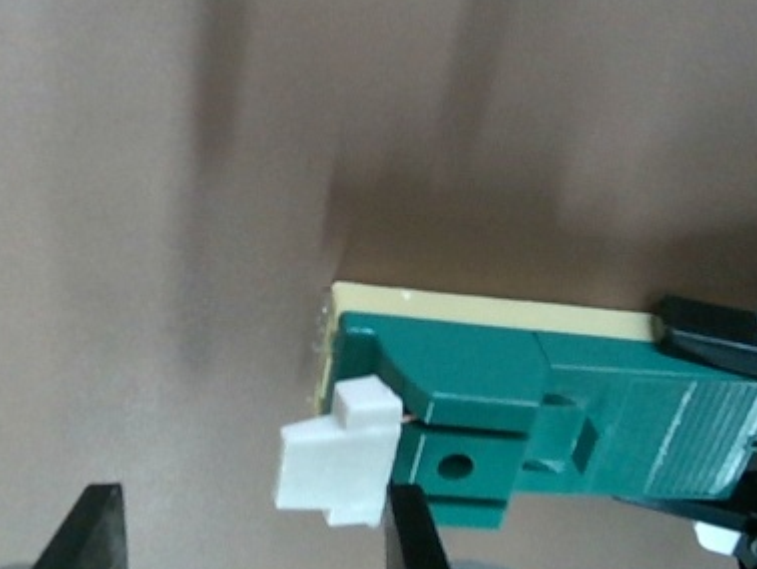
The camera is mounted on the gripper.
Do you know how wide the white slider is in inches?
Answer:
1.1 inches
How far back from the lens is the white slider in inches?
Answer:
7.2 inches
